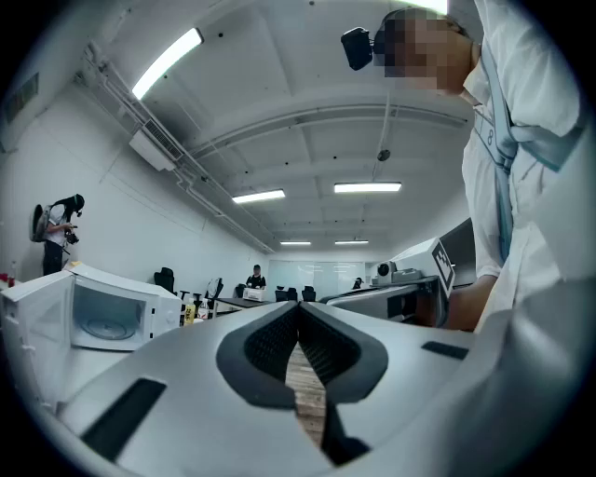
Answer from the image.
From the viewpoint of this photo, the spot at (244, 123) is 6.1 ft away.
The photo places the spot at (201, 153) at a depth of 7.9 ft.
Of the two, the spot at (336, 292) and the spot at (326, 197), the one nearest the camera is the spot at (326, 197).
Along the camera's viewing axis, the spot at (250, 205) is 15.1 ft out.
